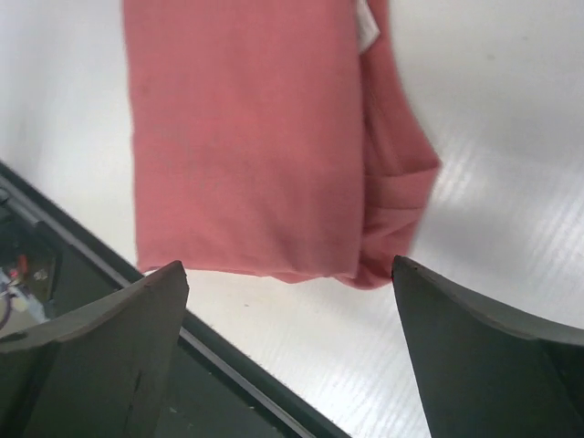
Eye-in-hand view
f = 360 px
I need to know which of the spot at pixel (x=42, y=201) and the spot at pixel (x=491, y=215) is farther from the camera.
The spot at pixel (x=42, y=201)

Taking depth into account, what's the distance between the spot at pixel (x=526, y=248) and the spot at pixel (x=491, y=215)?
26 mm

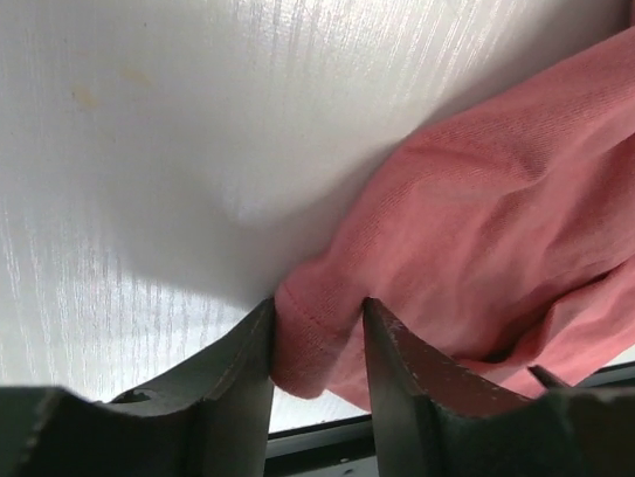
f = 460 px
Taking depth into account, what's the distance between the spot at pixel (x=589, y=57) and the spot at pixel (x=215, y=19)?
93 mm

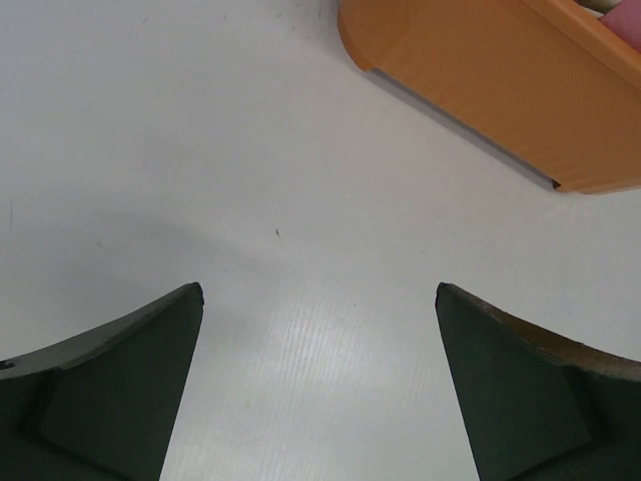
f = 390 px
Taking depth into account, what's the distance between the spot at pixel (x=250, y=177) and the spot at pixel (x=26, y=379)?
265 mm

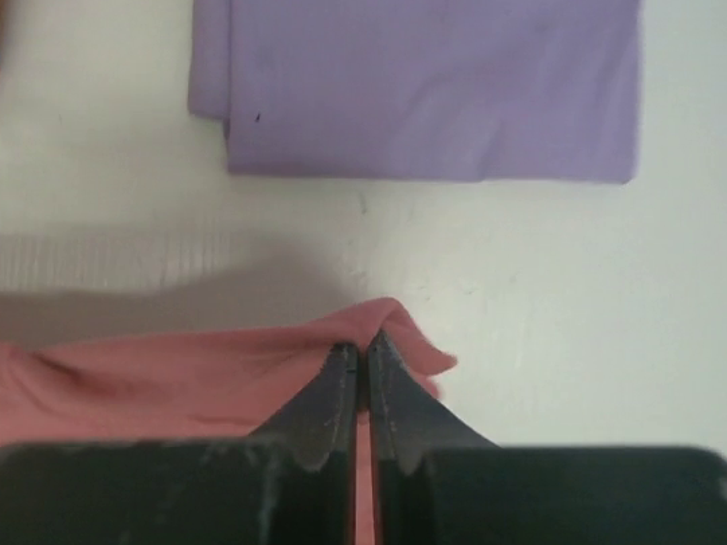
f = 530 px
Taking depth into account, what's the distance between the spot at pixel (x=489, y=277) and the spot at pixel (x=661, y=14)?
229 mm

